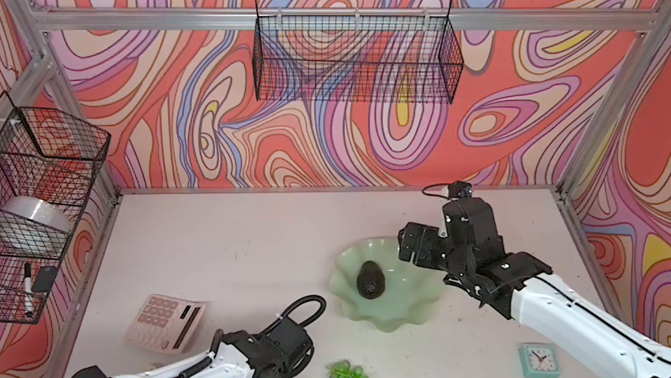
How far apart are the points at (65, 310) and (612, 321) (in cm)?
103.3
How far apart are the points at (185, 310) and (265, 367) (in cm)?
41.0
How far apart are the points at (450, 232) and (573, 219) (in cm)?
74.7
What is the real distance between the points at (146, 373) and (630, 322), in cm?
101.5
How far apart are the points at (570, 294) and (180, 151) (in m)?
0.93
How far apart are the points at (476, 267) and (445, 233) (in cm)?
12.8
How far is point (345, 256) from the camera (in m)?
1.03
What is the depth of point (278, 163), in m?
1.22
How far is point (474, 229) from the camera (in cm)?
64.2
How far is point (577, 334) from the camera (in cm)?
52.2
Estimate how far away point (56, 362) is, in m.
0.98
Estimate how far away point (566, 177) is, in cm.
125.6
